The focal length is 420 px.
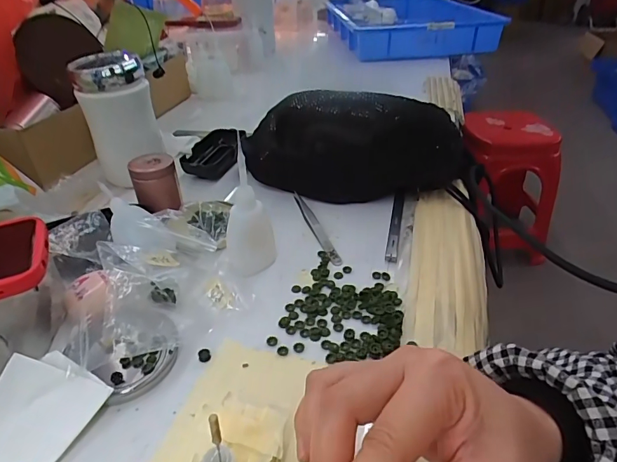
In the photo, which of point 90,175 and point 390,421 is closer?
point 390,421

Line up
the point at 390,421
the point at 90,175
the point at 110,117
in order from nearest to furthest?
the point at 390,421, the point at 110,117, the point at 90,175

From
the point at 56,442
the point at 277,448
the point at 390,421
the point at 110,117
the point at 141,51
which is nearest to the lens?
the point at 390,421

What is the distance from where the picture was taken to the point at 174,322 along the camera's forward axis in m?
0.33

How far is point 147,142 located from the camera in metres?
0.49

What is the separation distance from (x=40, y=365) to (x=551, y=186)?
153.3 centimetres

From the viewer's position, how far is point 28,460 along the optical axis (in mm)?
247

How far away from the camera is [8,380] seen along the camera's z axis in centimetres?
27.0

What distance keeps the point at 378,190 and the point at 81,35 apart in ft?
1.35

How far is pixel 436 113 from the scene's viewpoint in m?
0.44

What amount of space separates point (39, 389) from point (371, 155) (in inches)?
14.61

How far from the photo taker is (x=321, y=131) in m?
0.46

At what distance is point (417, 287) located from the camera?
1.162 feet

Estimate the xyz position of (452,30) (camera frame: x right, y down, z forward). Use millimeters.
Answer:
(321, -446, 925)

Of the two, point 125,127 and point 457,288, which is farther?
point 125,127

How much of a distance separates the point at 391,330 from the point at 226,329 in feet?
0.41

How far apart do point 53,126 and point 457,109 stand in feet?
1.99

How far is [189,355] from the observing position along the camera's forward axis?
1.010 feet

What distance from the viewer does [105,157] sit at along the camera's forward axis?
1.641 feet

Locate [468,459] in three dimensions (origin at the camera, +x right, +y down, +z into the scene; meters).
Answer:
(0.065, 0.092, 0.167)

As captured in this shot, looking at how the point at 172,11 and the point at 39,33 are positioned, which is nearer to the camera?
the point at 39,33

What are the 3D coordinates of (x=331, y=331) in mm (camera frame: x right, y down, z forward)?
(18, 78, 325)

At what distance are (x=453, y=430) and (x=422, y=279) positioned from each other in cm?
19.5
